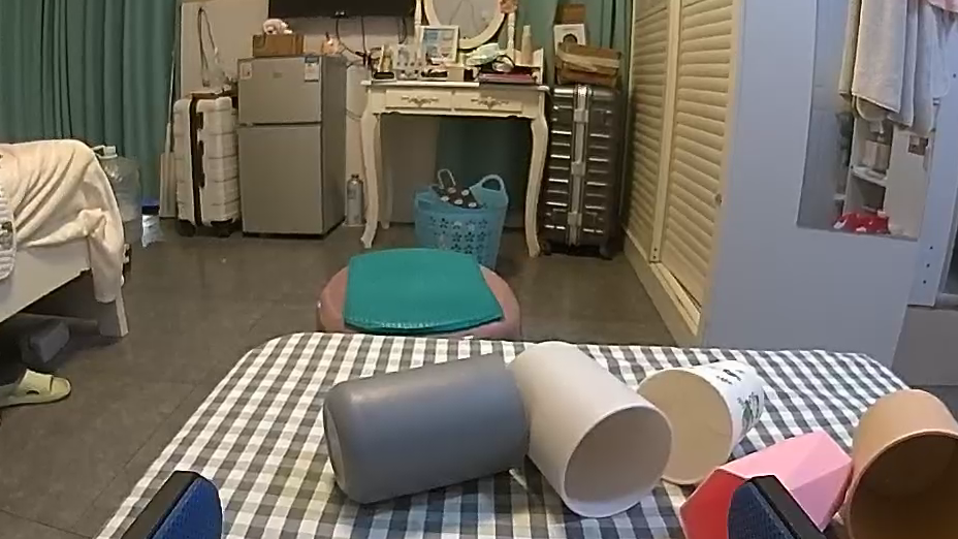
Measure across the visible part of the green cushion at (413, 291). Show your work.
Physical size ≈ 18.6 cm
Edge pixels: (346, 291), (491, 291)
Size in the image = 491 − 346 = 145 px
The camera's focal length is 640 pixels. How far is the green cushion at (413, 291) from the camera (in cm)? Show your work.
Depth = focal length × physical size / size in the image = 640 × 18.6 / 145 = 82.1 cm
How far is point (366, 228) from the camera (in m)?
2.716
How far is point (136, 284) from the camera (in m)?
2.191
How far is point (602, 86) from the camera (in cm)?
246.2
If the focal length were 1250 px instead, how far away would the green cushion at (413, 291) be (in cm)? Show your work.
Depth = focal length × physical size / size in the image = 1250 × 18.6 / 145 = 160.3 cm
